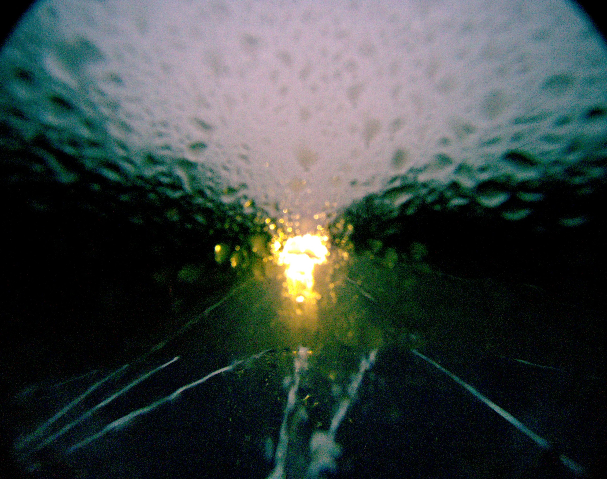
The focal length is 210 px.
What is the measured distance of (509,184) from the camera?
10915mm

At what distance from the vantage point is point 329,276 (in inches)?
369

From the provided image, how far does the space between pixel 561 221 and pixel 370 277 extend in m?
7.97

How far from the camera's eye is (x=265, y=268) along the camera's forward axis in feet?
43.1

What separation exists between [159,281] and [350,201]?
55844mm

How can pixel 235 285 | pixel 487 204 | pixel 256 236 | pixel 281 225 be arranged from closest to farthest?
pixel 235 285 → pixel 487 204 → pixel 256 236 → pixel 281 225

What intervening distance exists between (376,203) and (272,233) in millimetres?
22170

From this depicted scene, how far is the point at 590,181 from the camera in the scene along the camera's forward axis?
25.0 ft

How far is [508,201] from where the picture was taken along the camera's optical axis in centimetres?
1096

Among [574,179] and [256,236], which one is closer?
[574,179]

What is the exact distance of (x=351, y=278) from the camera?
893 cm

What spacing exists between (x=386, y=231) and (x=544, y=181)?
17238 mm

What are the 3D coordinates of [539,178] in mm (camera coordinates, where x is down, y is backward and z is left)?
(-3054, -10265, -11293)

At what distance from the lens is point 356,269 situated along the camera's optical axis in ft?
37.3

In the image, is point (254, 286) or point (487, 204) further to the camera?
point (487, 204)

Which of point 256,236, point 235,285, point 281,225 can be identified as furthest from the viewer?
point 281,225

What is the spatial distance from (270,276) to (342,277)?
332 centimetres

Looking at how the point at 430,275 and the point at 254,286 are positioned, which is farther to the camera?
the point at 430,275

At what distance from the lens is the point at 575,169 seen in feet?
27.5

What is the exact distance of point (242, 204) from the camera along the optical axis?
60.9 meters

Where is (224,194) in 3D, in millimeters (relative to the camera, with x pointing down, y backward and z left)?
(-11066, -49325, 18457)

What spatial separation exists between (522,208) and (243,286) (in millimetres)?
13451

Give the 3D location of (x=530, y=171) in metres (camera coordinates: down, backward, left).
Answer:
(-3.55, -10.76, -11.42)
